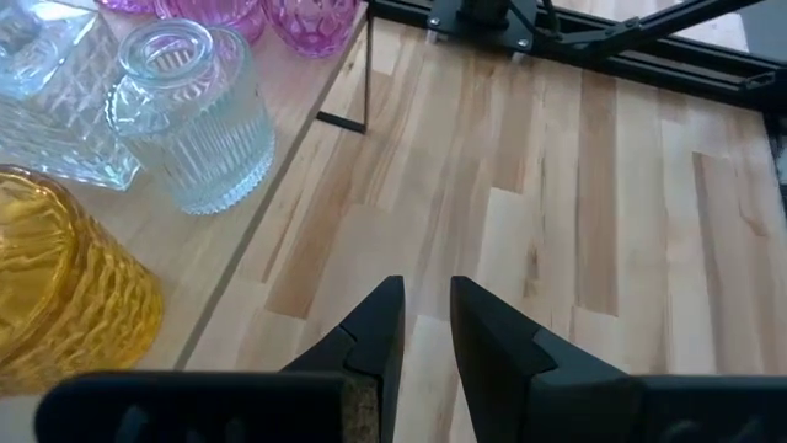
1. In a re-render with exponential distance fog, which would show weaker contrast, the ribbed pink vase at column 310, row 22 or the ribbed yellow vase at column 80, row 294?
The ribbed pink vase
2. If the ribbed yellow vase at column 80, row 294 were shoved to the left across the picture, would it head toward the middle or the edge?
The edge
3. Facing the camera, which way do I nudge the ribbed yellow vase at column 80, row 294 so it gets nearer the ribbed pink vase at column 310, row 22, my left or right?
Left
4. If the ribbed yellow vase at column 80, row 294 and the ribbed pink vase at column 310, row 22 swapped places, would the ribbed yellow vase at column 80, row 294 end up farther from the camera than it is now?
Yes
